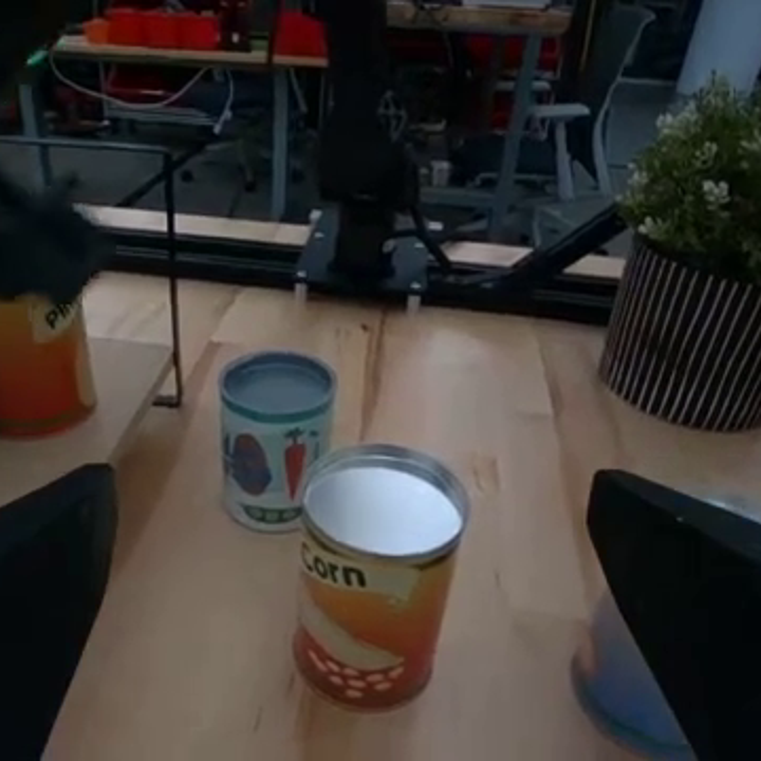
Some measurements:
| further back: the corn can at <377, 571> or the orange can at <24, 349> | the orange can |
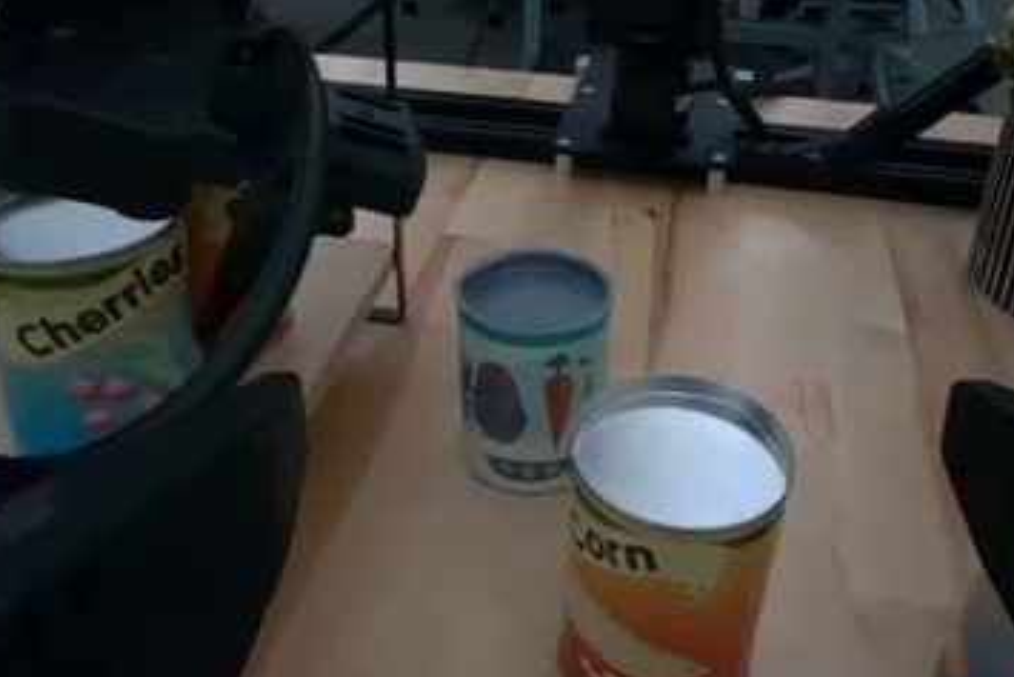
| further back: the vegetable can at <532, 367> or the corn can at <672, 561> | the vegetable can |
